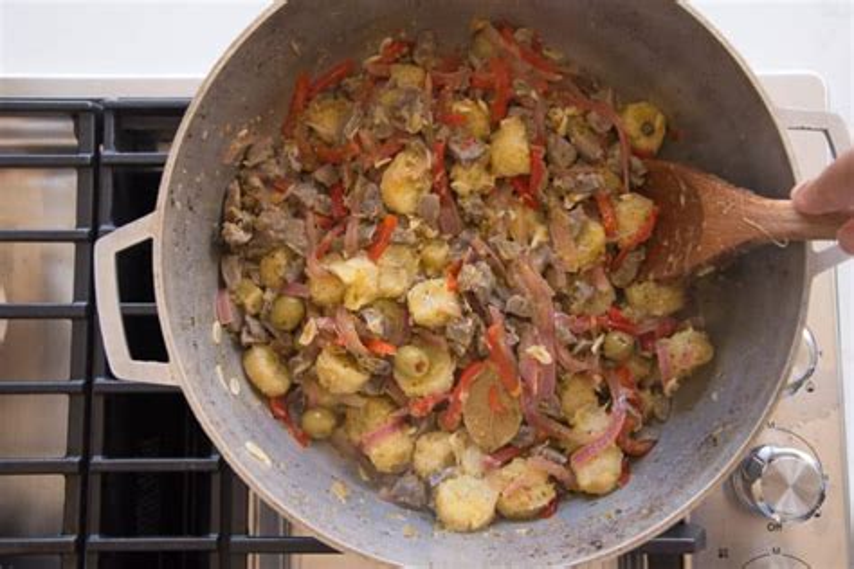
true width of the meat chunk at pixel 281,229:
1.6 cm.
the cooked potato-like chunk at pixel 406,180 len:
3.7 cm.
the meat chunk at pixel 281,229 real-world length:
2.8 cm.
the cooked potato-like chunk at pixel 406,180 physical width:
2.4 cm.
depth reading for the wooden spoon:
72.1 cm.
